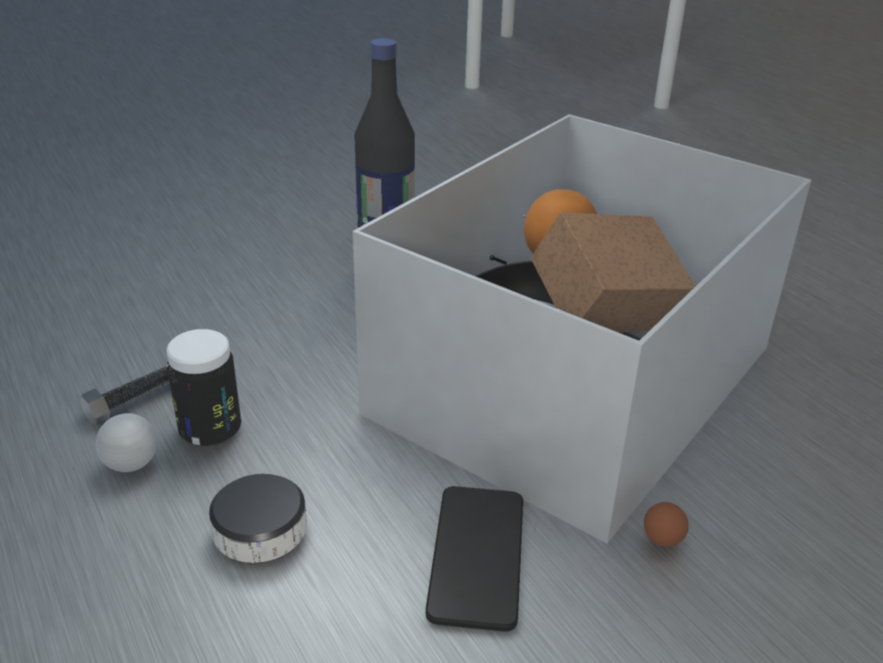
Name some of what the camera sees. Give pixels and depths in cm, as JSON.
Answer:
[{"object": "jar", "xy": [203, 387], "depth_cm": 88.7}, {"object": "can", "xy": [258, 518], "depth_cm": 80.4}]

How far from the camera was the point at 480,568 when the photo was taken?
2.613ft

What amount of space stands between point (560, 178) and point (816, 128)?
0.80 m

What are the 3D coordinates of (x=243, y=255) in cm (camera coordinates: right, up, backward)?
(-27.4, 10.6, -126.4)

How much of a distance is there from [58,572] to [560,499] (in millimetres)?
449

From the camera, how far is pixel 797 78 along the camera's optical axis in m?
1.95

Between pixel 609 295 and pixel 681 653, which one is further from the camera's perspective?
pixel 609 295

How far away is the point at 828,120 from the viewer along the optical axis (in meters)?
1.75

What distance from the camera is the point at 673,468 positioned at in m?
0.92

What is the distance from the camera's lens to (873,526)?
2.824ft

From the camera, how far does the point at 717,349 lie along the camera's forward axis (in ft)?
2.98

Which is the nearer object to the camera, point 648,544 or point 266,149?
point 648,544

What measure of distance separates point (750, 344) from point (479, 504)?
382mm

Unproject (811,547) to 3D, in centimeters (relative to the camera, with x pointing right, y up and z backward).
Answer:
(33.9, -19.8, -83.6)

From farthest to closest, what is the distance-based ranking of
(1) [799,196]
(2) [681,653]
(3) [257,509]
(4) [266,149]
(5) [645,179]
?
1. (4) [266,149]
2. (5) [645,179]
3. (1) [799,196]
4. (3) [257,509]
5. (2) [681,653]

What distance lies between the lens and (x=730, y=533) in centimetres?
84.8

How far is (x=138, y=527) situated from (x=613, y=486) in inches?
17.02

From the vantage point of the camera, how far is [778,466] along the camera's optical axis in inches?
36.50
